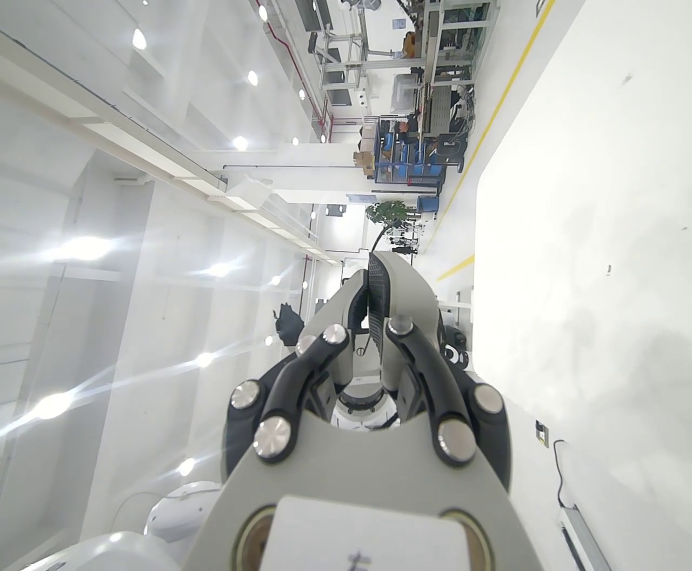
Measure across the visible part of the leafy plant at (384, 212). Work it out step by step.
True size ≈ 99.7 cm
Edges: (367, 216), (406, 209)
Size in the image = sqrt((406 - 367)^2 + (216 - 209)^2) = 40 px
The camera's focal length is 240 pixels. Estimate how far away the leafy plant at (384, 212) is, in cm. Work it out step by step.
Distance from the camera = focal length * true size / size in the image = 240 * 99.7 / 40 = 598.2 cm
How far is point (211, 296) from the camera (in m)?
5.463
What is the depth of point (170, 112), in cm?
430.6
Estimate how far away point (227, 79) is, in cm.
516.9
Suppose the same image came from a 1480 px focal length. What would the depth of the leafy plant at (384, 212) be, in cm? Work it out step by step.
Distance from the camera = focal length * true size / size in the image = 1480 * 99.7 / 40 = 3688.9 cm
